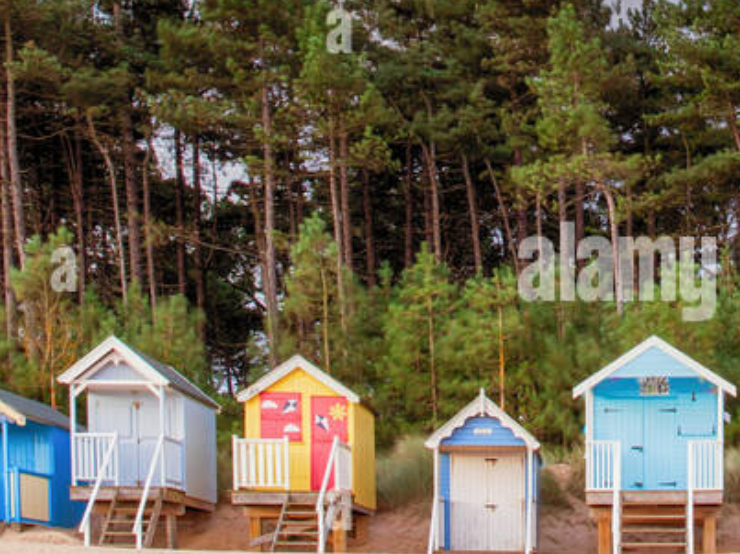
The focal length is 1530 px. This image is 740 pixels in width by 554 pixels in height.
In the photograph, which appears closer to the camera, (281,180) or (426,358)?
(426,358)

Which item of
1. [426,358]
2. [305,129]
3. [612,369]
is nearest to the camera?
[612,369]

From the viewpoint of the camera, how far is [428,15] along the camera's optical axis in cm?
4790

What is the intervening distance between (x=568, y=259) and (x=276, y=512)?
14185 mm

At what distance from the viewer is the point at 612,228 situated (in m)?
40.7

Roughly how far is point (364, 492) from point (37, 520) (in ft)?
20.3

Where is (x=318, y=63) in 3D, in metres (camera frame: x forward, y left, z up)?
(39.64, 1.21, 5.39)

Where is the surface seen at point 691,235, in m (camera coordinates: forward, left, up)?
(46.52, -9.91, 1.32)

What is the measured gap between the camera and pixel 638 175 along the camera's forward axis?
3943 centimetres

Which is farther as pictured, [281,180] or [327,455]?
[281,180]

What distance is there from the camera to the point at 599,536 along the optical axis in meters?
28.1

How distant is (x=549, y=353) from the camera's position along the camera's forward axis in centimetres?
3435

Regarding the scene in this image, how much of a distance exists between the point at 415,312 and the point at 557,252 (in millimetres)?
10893

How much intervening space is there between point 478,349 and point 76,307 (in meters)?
10.5

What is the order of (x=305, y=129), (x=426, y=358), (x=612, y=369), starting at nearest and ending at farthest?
(x=612, y=369)
(x=426, y=358)
(x=305, y=129)

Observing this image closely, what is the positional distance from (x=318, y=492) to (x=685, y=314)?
10.4 m

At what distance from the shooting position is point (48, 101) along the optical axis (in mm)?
46185

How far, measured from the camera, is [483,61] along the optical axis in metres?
45.6

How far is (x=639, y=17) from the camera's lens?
50700 millimetres

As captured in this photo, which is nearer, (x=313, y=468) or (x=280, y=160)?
(x=313, y=468)

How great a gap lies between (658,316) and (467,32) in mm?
15179

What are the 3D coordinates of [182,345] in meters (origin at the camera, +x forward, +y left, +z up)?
(35.89, 4.17, -1.59)

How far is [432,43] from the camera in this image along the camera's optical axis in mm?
47802
